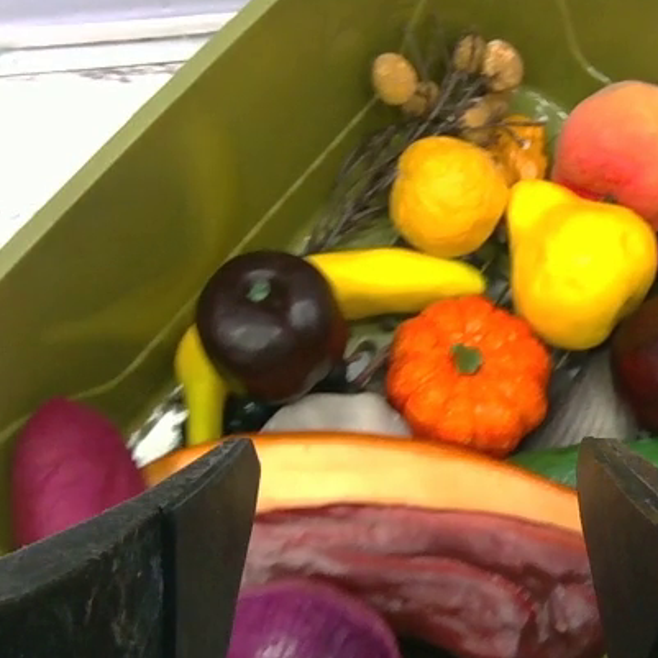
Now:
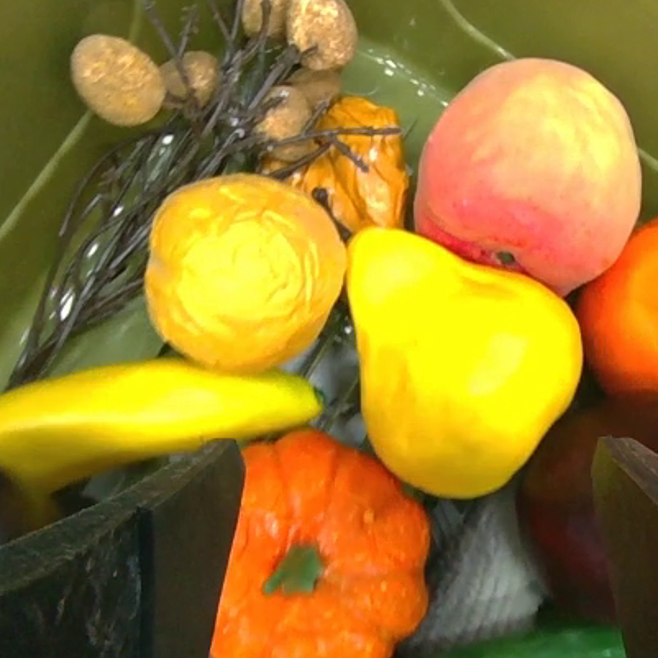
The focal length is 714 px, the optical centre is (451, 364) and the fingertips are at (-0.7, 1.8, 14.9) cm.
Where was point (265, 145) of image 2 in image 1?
[463, 129]
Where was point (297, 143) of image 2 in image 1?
[483, 130]
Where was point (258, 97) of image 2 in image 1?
[461, 103]
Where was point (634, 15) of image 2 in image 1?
out of view
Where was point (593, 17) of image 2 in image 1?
out of view
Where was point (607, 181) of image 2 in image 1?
out of view
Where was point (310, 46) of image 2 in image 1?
[495, 73]
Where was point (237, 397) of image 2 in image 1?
[438, 270]
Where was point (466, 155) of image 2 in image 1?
[587, 129]
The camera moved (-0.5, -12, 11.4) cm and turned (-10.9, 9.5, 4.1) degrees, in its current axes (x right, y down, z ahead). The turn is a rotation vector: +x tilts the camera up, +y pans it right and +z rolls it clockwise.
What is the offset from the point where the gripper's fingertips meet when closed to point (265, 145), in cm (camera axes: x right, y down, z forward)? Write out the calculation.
Same point in image 1: (463, 129)
Lens distortion: small
With the camera's turn undone = (463, 129) rotated by (10.9, -9.5, -4.1) degrees = (315, -34)
Shift in y = -34 - 145 = -179 px
Pixels from centre = -34 - 364 = -398 px
Depth = (focal length * move down - pixels from centre * move ahead) / shift = (714 * (-12) - (-398) * 11.4) / (-179) = (-8568 - (-4537.2)) / (-179) = -4030.8 / (-179) = 22.5 cm
Right of the camera = (x - centre x) * depth / focal length = (265 - 451) * 22.5 / 714 = -5.9 cm
Down from the camera = (y - centre y) * depth / focal length = (145 - 364) * 22.5 / 714 = -6.9 cm
From the fingertips = (right, down, depth) - fingertips = (-5.9, -6.9, 22.5) - (-0.7, 1.8, 14.9) = (-5.2, -8.7, 7.6) cm
Between the fingers? no
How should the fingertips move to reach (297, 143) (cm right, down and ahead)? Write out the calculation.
Same point in image 1: (483, 130)
Lens distortion: small
With the camera's turn undone = (483, 130) rotated by (10.9, -9.5, -4.1) degrees = (338, -33)
Shift in y = -33 - 143 = -176 px
Pixels from centre = -33 - 364 = -397 px
Depth = (focal length * move down - pixels from centre * move ahead) / shift = (714 * (-12) - (-397) * 11.4) / (-176) = (-8568 - (-4525.8)) / (-176) = -4042.2 / (-176) = 23.0 cm
Right of the camera = (x - centre x) * depth / focal length = (297 - 451) * 23.0 / 714 = -5.0 cm
Down from the camera = (y - centre y) * depth / focal length = (143 - 364) * 23.0 / 714 = -7.1 cm
From the fingertips = (right, down, depth) - fingertips = (-5.0, -7.1, 23.0) - (-0.7, 1.8, 14.9) = (-4.3, -8.9, 8.1) cm
Between the fingers? no
